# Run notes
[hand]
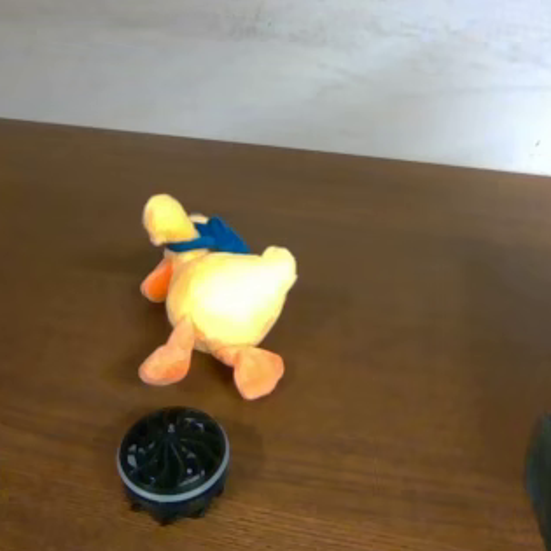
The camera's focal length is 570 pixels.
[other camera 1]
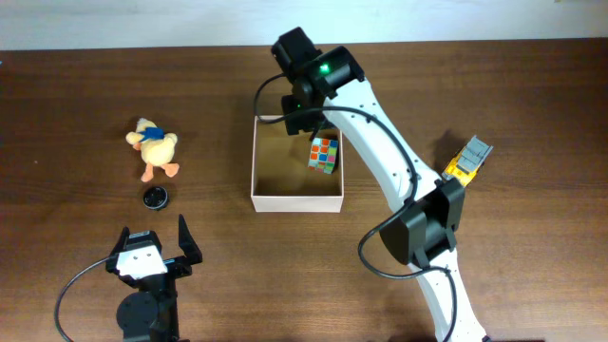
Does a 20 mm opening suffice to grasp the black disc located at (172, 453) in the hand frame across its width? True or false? false
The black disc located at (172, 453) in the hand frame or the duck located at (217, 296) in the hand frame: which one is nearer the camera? the black disc
